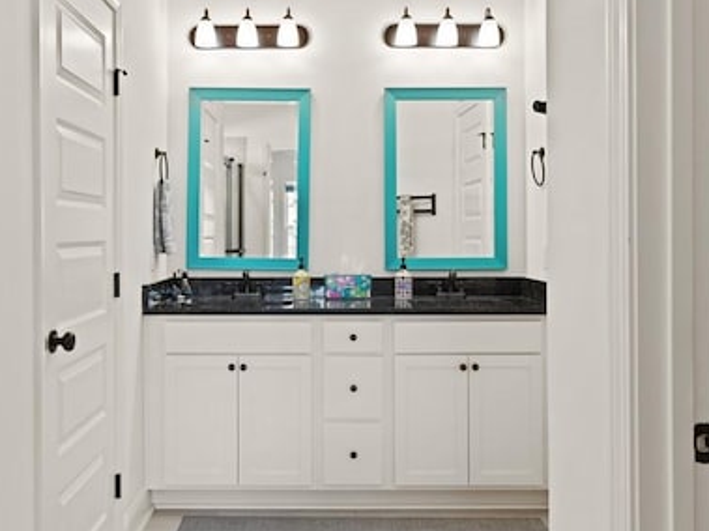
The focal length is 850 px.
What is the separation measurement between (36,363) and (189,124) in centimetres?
225

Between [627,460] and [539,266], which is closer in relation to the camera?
[627,460]

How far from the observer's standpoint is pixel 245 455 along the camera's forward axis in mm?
3685

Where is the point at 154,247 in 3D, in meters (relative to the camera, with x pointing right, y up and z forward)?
(-0.89, 0.08, 3.77)

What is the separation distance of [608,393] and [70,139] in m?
1.82

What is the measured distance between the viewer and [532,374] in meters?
3.70

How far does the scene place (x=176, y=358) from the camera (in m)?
3.68

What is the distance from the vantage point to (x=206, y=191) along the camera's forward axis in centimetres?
423

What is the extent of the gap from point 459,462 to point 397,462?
0.88 ft

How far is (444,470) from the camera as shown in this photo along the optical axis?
370 cm

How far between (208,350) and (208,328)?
0.10 meters

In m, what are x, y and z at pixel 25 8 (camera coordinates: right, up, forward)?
(-0.83, 0.65, 2.12)

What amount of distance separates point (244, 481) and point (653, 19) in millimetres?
2979

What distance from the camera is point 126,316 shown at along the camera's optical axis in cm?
326

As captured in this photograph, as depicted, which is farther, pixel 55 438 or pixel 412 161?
pixel 412 161

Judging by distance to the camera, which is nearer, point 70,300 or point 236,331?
point 70,300

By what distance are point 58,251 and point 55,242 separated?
0.17 feet

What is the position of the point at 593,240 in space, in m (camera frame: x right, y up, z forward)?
(0.38, 0.04, 1.35)

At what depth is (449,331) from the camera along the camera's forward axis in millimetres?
3684

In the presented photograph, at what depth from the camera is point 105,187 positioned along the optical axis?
2.92 m

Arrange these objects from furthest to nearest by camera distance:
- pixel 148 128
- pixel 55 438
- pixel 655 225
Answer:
pixel 148 128, pixel 55 438, pixel 655 225

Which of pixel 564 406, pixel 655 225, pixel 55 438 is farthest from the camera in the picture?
pixel 55 438

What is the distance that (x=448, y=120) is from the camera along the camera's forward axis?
4.19 m
